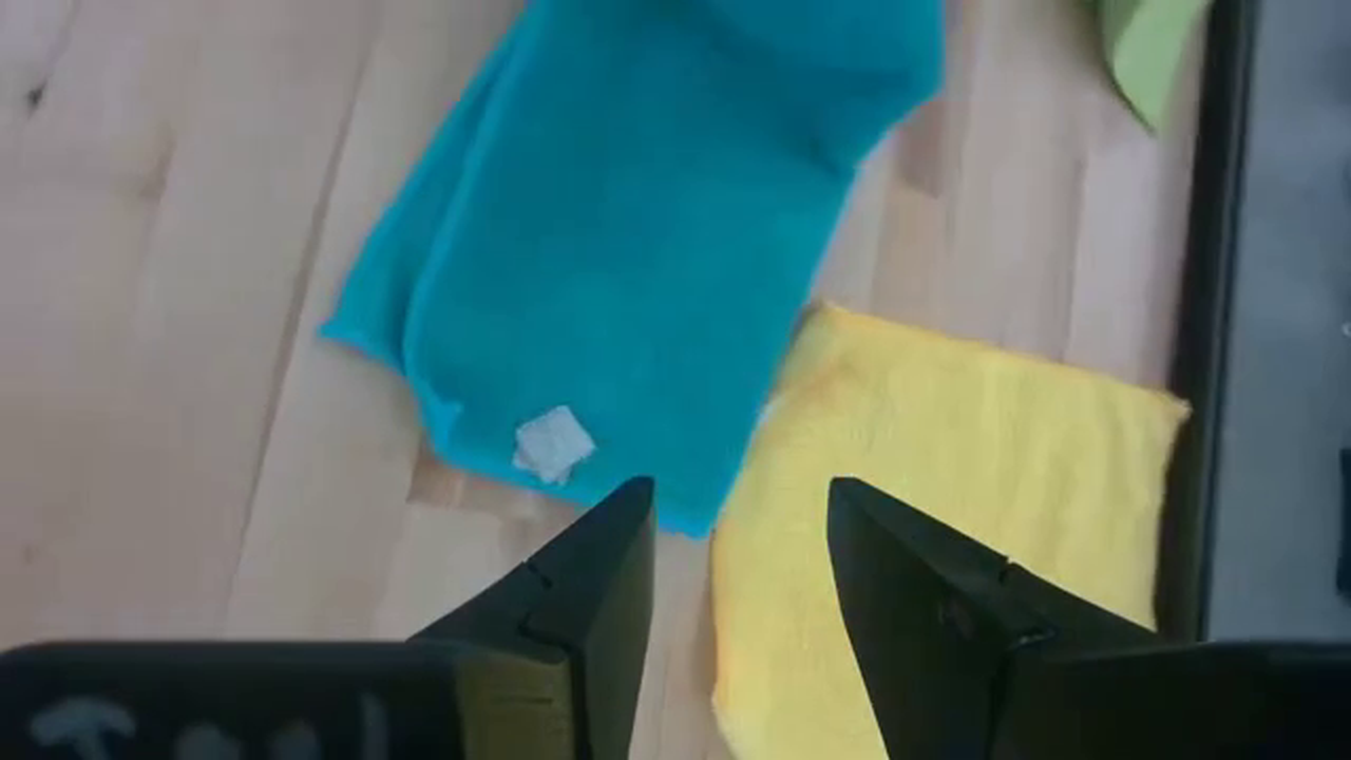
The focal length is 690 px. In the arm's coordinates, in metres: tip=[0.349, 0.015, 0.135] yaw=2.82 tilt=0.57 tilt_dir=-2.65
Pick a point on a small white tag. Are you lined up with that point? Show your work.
Small white tag: at (556, 444)
Going straight down, the gripper lands at: (544, 454)
Error right in the image ≈ 0.005 m
Error up in the image ≈ 0.004 m
Image right, in the arm's axes = (cos(yaw), sin(yaw)) = (cos(2.82), sin(2.82)) = (-0.949, 0.316)
Image up, in the arm's axes = (-sin(yaw), cos(yaw)) = (-0.316, -0.949)
Move = error right × image right + error up × image up = 0.005 × (-0.949, 0.316) + 0.004 × (-0.316, -0.949) = (-0.006, -0.002) m
New position = tip + move = (0.349, 0.015) + (-0.006, -0.002) = (0.343, 0.013) m
Length of the move = √((-0.006)² + (-0.002)²) = 0.006 m
Lined up (within 0.02 m)? 0.006 < 0.02, so yes
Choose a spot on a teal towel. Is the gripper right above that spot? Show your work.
Teal towel: at (598, 241)
Going straight down, the gripper lands at: (544, 454)
Error right in the image ≈ 0.020 m
Error up in the image ≈ 0.078 m
Image right, in the arm's axes = (cos(yaw), sin(yaw)) = (cos(2.82), sin(2.82)) = (-0.949, 0.316)
Image up, in the arm's axes = (-sin(yaw), cos(yaw)) = (-0.316, -0.949)
Move = error right × image right + error up × image up = 0.020 × (-0.949, 0.316) + 0.078 × (-0.316, -0.949) = (-0.044, -0.068) m
New position = tip + move = (0.349, 0.015) + (-0.044, -0.068) = (0.305, -0.053) m
Length of the move = √((-0.044)² + (-0.068)²) = 0.081 m
Lined up (within 0.02 m)? 0.081 ≥ 0.02, so no
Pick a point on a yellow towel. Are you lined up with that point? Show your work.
Yellow towel: at (1020, 444)
Going straight down, the gripper lands at: (544, 454)
Error right in the image ≈ 0.246 m
Error up in the image ≈ 0.001 m
Image right, in the arm's axes = (cos(yaw), sin(yaw)) = (cos(2.82), sin(2.82)) = (-0.949, 0.316)
Image up, in the arm's axes = (-sin(yaw), cos(yaw)) = (-0.316, -0.949)
Move = error right × image right + error up × image up = 0.246 × (-0.949, 0.316) + 0.001 × (-0.316, -0.949) = (-0.234, 0.077) m
New position = tip + move = (0.349, 0.015) + (-0.234, 0.077) = (0.115, 0.092) m
Length of the move = √((-0.234)² + 0.077²) = 0.246 m
Lined up (within 0.02 m)? 0.246 ≥ 0.02, so no
